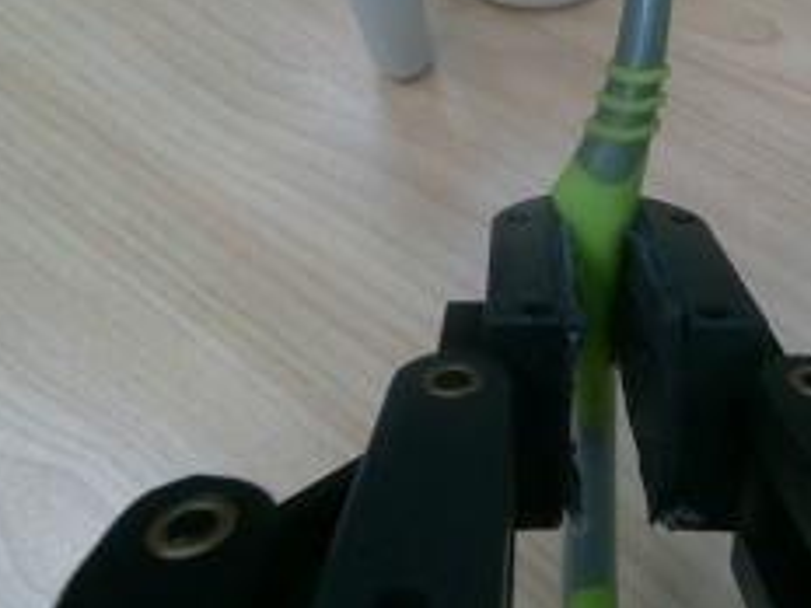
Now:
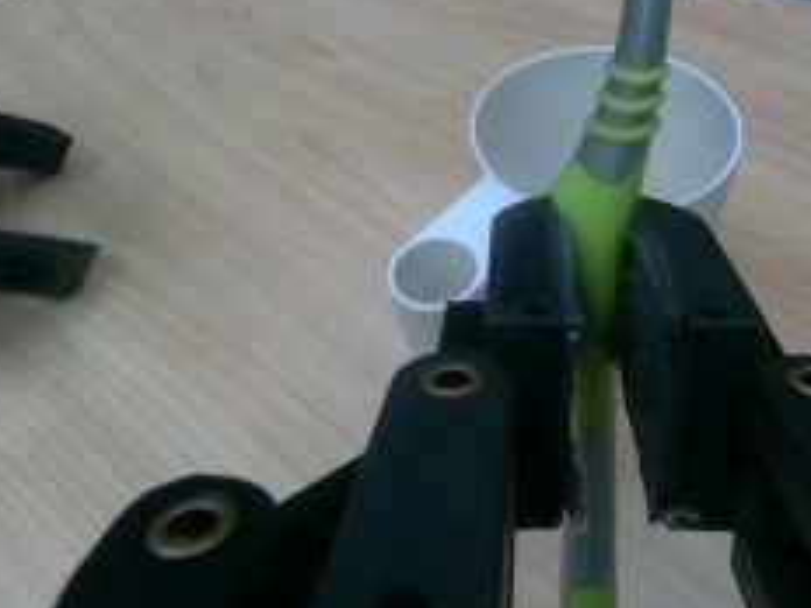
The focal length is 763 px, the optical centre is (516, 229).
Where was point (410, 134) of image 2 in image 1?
out of view
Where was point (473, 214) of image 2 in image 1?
out of view
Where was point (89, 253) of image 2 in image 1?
out of view
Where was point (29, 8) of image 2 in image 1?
out of view
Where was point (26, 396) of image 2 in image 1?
out of view
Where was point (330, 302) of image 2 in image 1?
out of view
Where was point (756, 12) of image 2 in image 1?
out of view
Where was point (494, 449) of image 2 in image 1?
on the gripper
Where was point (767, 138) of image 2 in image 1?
out of view
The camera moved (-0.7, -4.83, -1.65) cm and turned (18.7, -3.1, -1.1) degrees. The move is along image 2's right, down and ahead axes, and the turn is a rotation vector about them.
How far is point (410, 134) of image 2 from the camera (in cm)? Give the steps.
Match in image 1: out of view, so can't triangulate
Depth by eye ≈ 36.4 cm
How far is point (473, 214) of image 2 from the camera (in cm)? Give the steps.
Match in image 1: out of view, so can't triangulate
Depth by eye ≈ 18.9 cm
